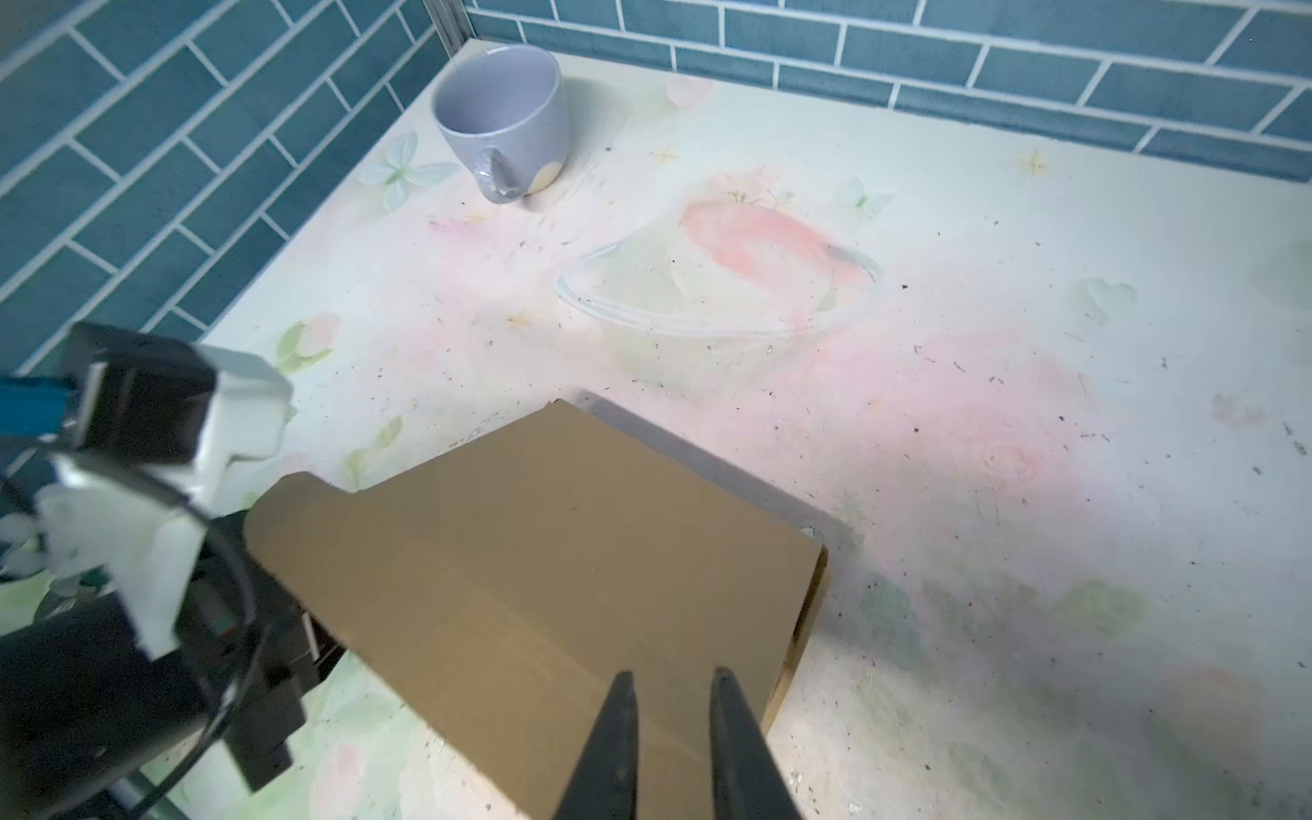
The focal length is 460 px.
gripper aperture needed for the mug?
About 0.106 metres, judging by the image.
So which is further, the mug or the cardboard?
The mug is the more distant one.
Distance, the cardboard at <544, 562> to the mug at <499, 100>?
About 0.452 metres, straight-line.
